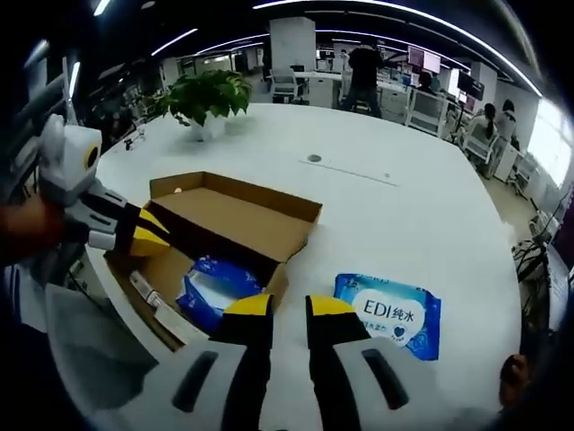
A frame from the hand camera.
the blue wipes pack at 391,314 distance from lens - 193 mm.
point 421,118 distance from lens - 1669 mm.
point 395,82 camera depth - 3702 mm.
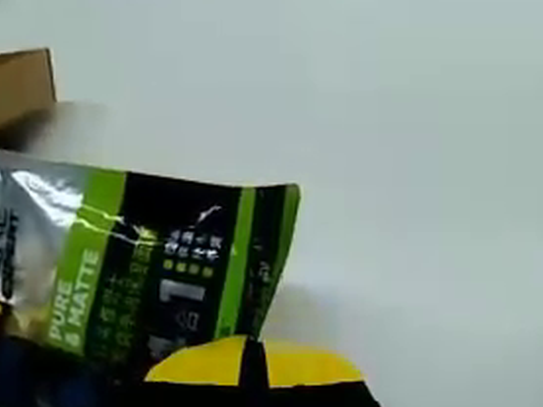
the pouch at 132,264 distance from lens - 144 mm.
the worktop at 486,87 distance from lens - 212 mm.
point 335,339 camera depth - 159 mm.
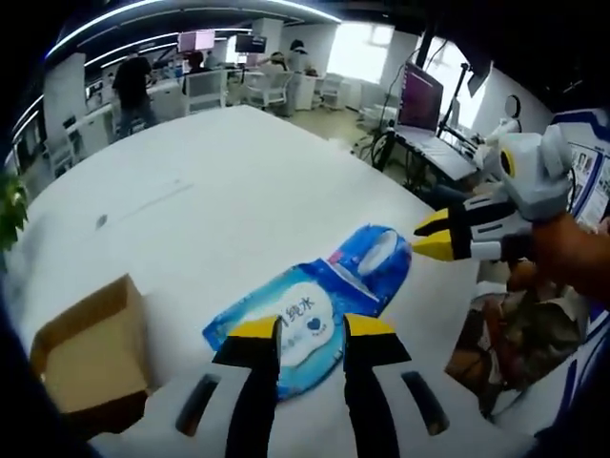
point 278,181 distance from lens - 426 mm.
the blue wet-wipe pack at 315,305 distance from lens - 210 mm.
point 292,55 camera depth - 2454 mm.
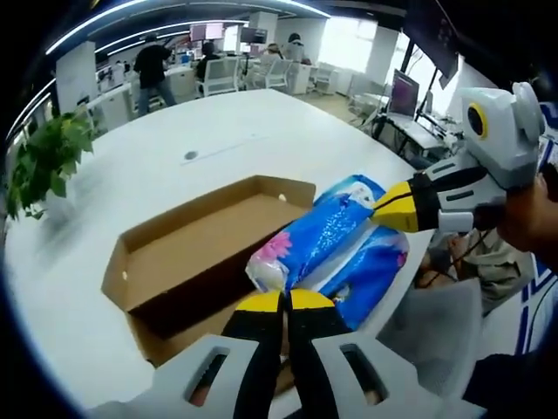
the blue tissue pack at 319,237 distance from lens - 137 mm.
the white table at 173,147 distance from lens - 481 mm.
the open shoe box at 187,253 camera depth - 220 mm.
